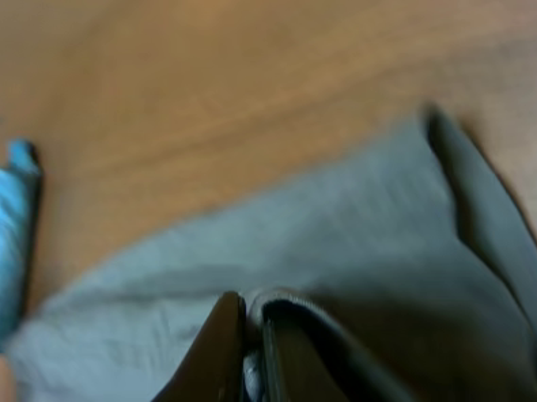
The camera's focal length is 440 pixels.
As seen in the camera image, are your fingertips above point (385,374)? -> Yes.
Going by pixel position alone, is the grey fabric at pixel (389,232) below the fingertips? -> No.
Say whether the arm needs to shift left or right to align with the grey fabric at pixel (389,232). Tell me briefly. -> I'd say right.
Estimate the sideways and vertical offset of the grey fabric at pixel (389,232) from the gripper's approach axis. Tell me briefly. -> Shift 54 millimeters to the right and 28 millimeters down.
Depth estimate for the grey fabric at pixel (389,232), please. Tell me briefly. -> 173 millimeters, roughly.
